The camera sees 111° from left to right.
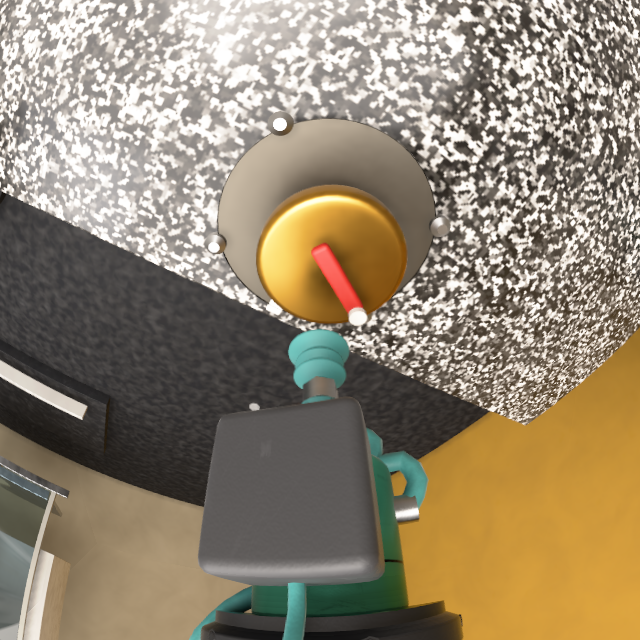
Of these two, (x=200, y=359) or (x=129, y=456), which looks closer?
(x=200, y=359)

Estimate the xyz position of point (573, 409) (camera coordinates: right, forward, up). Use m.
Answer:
(1.336, 1.338, -0.472)

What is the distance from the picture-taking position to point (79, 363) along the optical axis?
146.3cm

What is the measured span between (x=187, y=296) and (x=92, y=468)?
2.518 meters

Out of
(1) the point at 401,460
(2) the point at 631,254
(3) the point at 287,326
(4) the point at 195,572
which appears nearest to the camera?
(1) the point at 401,460

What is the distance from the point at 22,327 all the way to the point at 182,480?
177.4 centimetres

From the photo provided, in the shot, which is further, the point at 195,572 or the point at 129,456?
the point at 195,572

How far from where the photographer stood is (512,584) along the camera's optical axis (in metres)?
1.121

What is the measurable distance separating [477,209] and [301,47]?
0.136 metres

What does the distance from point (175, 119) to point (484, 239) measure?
19.7 centimetres

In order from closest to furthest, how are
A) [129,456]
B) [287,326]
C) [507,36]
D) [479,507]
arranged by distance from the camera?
[507,36] < [287,326] < [479,507] < [129,456]

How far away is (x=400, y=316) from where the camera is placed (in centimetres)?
23.1

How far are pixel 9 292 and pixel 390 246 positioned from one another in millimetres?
1891

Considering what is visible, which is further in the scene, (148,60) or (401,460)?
(148,60)

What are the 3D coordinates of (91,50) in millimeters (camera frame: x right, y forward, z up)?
(-124, 105, 146)

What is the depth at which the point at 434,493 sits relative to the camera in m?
1.917

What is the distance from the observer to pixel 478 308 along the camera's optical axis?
0.749 ft

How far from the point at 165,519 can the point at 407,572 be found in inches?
87.85

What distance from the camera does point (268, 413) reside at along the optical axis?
6.6 cm

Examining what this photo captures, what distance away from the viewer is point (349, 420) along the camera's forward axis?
61 millimetres

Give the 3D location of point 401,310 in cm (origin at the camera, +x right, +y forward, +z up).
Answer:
(5.7, 22.7, 0.7)

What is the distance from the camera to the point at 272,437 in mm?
61

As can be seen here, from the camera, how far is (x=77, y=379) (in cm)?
155.0
